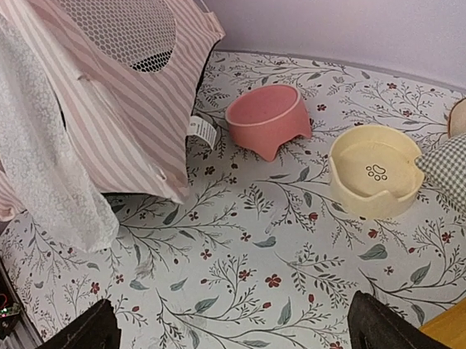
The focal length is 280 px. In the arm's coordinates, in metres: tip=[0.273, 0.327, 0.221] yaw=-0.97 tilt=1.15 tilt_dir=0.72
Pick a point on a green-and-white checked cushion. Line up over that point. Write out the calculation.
Green-and-white checked cushion: pixel (459, 167)
Spot straight below the gripper: (291, 348)
Error right in the image ≈ 0.212 m
Error up in the image ≈ 0.127 m
Image right, in the arm's axes = (cos(yaw), sin(yaw)) = (cos(-0.97), sin(-0.97)) = (0.565, -0.825)
Image up, in the arm's axes = (-sin(yaw), cos(yaw)) = (0.825, 0.565)
Move = error right * image right + error up * image up = 0.212 * (0.565, -0.825) + 0.127 * (0.825, 0.565) = (0.225, -0.103) m
Goal = tip + move = (0.273, 0.327) + (0.225, -0.103) = (0.498, 0.224) m
Length of the move = sqrt(0.225^2 + (-0.103)^2) = 0.247 m
Lined up before moving (within 0.02 m)? 0.247 >= 0.02, so no
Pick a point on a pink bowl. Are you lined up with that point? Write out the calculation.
Pink bowl: pixel (266, 116)
Spot straight below the gripper: (291, 348)
Error right in the image ≈ 0.011 m, after correcting for the viewing angle (in raw pixels, the point is left of the landing spot)
Error up in the image ≈ 0.292 m
Image right, in the arm's axes = (cos(yaw), sin(yaw)) = (cos(-0.97), sin(-0.97)) = (0.565, -0.825)
Image up, in the arm's axes = (-sin(yaw), cos(yaw)) = (0.825, 0.565)
Move = error right * image right + error up * image up = 0.011 * (0.565, -0.825) + 0.292 * (0.825, 0.565) = (0.247, 0.156) m
Goal = tip + move = (0.273, 0.327) + (0.247, 0.156) = (0.520, 0.483) m
Length of the move = sqrt(0.247^2 + 0.156^2) = 0.292 m
Lined up (within 0.02 m)? 0.292 >= 0.02, so no
